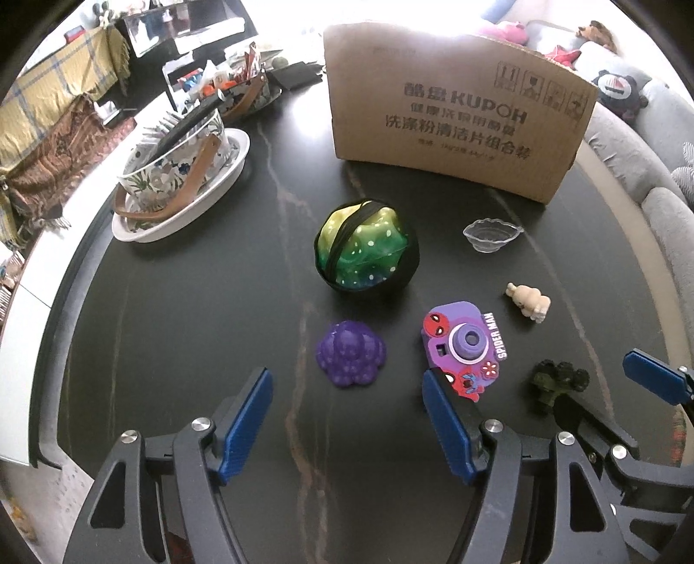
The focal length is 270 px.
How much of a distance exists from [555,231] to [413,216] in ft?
0.495

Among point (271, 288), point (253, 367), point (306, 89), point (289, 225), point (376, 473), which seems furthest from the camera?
point (306, 89)

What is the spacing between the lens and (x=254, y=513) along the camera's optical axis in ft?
0.396

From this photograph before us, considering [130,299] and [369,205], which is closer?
[369,205]

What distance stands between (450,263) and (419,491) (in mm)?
158

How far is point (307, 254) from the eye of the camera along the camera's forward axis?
20.3 cm

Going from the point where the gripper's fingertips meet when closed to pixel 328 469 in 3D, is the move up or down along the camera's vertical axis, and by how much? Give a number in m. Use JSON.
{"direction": "down", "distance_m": 0.063}

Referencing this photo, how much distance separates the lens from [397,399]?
0.493ft

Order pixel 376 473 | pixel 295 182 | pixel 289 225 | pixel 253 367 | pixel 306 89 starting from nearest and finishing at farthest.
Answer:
pixel 376 473 < pixel 253 367 < pixel 289 225 < pixel 295 182 < pixel 306 89

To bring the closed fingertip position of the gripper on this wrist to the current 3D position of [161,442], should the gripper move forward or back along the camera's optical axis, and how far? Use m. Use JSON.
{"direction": "back", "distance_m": 0.067}

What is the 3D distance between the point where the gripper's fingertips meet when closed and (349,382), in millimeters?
22

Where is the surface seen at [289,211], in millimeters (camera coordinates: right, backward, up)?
(-53, -228, 81)

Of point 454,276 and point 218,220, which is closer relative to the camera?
point 454,276

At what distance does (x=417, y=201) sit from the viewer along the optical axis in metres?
0.222

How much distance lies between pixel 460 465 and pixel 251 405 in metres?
0.073

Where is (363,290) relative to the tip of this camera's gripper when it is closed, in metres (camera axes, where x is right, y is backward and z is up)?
(0.009, -0.015, 0.041)

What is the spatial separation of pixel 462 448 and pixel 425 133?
237mm

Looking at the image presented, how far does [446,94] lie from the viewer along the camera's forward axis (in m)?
0.156

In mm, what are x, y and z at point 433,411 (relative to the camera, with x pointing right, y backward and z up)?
(35, -99, -44)

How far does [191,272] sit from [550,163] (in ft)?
1.127

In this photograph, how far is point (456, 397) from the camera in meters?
0.089

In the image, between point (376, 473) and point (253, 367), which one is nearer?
point (376, 473)

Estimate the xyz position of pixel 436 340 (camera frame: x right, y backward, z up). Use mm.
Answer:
(50, -145, -22)

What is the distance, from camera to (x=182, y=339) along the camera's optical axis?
0.179m

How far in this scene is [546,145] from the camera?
0.155 m

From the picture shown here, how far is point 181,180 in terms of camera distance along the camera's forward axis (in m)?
0.222

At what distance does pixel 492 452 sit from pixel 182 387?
0.631ft
